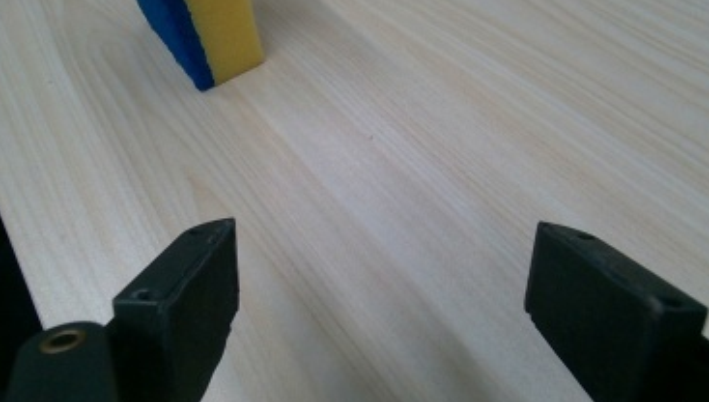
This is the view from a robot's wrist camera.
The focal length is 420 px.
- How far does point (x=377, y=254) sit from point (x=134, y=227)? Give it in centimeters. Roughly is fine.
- Approximately 9 cm.
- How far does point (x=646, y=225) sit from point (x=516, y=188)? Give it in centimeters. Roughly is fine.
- Approximately 5 cm.
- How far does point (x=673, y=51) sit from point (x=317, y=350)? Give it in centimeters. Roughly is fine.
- Approximately 20 cm.
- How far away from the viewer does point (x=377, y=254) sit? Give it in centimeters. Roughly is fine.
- Point (x=377, y=254) sits about 15 cm away.
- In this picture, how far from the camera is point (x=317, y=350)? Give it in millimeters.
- About 132 mm.
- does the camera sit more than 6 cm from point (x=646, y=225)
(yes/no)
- yes
